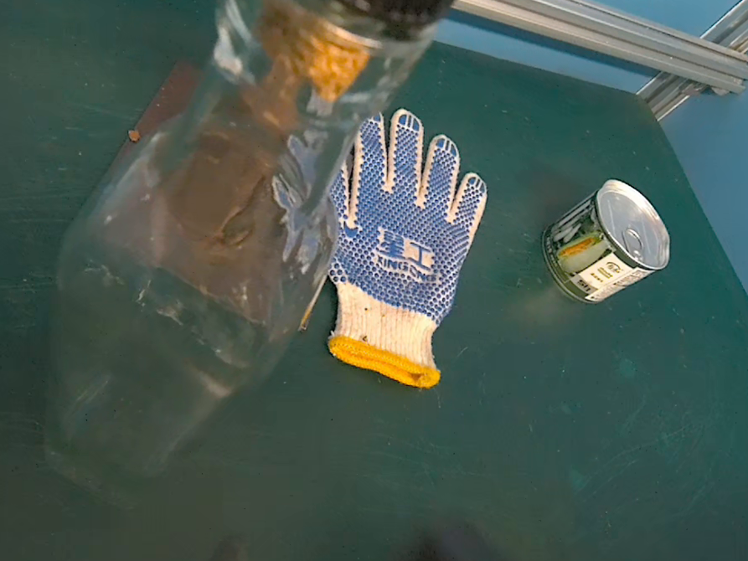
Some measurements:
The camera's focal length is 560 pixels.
- Could you tell me the width of the small tin can?
- 3.6 inches
- Need depth of the glove from the camera.
- 15.6 inches
- Camera distance of the yellow cuff near (348, 349)?
- 13.0 inches
- Let me know the depth of the small tin can.
- 16.3 inches
